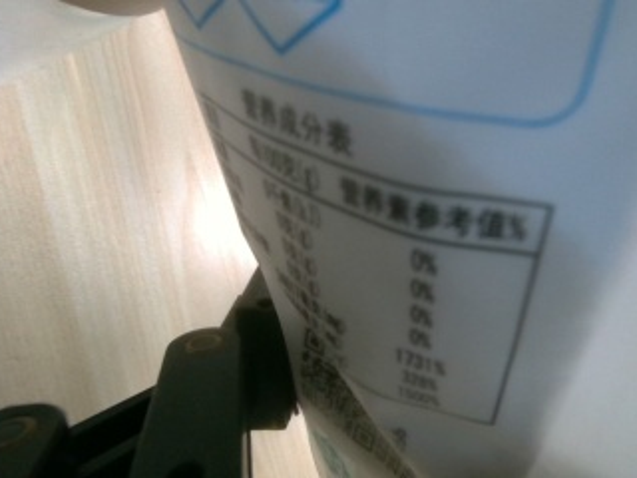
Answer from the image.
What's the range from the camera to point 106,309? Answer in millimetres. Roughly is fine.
144
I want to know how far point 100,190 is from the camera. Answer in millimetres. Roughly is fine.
153
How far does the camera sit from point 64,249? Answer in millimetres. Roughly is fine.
137
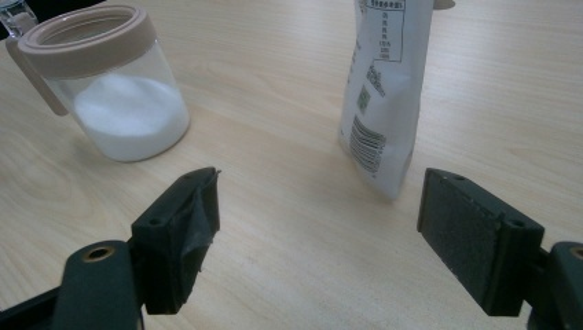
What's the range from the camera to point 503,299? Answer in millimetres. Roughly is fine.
67
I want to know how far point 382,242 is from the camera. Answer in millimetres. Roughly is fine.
168
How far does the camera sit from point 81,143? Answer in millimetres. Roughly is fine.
261
